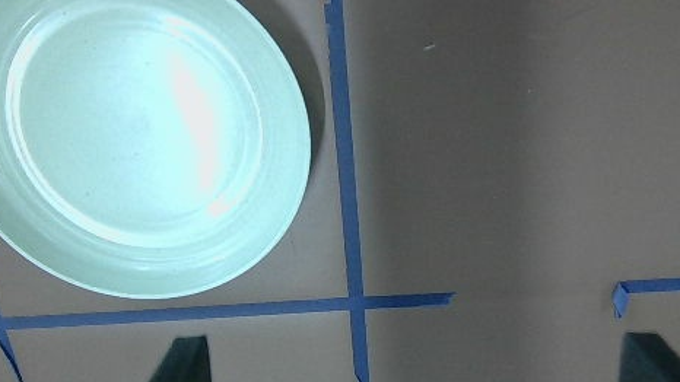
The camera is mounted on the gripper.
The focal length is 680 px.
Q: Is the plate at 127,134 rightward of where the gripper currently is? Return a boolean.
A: False
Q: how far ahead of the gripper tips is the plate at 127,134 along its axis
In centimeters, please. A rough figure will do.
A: 23
